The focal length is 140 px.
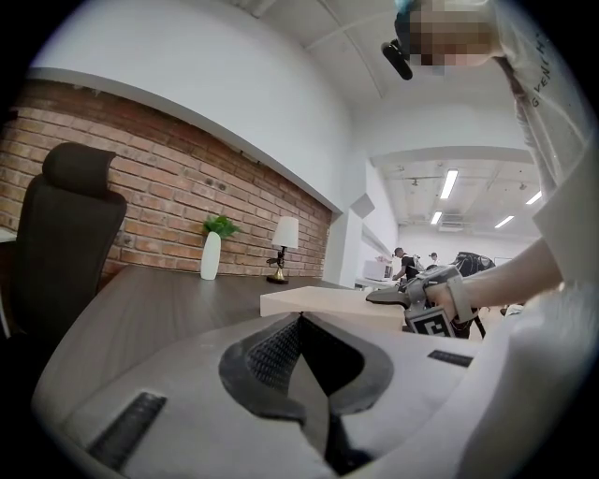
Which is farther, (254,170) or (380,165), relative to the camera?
(380,165)

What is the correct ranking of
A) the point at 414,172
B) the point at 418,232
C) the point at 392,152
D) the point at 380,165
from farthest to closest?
the point at 418,232 > the point at 414,172 > the point at 380,165 > the point at 392,152

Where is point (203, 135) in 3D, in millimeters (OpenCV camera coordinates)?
(-504, -546, 547)

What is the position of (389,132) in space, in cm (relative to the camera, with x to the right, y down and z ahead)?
(105.3, -127.5, 126.2)

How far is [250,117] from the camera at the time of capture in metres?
0.599

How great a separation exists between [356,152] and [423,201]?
395.8 cm

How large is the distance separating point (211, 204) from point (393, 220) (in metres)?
5.075

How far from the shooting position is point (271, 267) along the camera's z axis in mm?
947

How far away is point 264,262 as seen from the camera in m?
0.899

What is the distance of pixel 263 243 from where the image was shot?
886 mm

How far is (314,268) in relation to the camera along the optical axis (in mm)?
1328

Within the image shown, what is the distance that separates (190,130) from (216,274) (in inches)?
29.87

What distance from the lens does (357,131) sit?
153.5 cm

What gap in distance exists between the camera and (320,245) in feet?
4.516

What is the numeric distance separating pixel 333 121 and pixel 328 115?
8.9cm

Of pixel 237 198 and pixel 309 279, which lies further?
pixel 309 279

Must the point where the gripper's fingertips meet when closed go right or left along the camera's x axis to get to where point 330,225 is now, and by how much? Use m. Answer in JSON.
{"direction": "right", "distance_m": 0.314}

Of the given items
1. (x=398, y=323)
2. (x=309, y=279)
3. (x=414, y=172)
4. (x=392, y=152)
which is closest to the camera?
(x=398, y=323)

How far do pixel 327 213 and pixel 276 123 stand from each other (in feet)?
3.092

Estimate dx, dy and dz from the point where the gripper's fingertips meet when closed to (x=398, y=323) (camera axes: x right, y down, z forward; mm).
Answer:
(146, 78, 68)

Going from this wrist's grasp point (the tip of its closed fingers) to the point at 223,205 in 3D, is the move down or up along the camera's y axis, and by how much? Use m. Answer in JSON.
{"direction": "up", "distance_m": 0.238}

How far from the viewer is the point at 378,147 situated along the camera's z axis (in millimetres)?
1341

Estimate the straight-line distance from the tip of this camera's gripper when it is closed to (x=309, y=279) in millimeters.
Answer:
1031

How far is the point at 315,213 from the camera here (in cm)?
128.9

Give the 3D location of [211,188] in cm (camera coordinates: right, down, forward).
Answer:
(-45.2, -26.4, 63.0)

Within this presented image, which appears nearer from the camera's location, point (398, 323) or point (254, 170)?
point (398, 323)

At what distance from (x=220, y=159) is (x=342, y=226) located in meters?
1.181
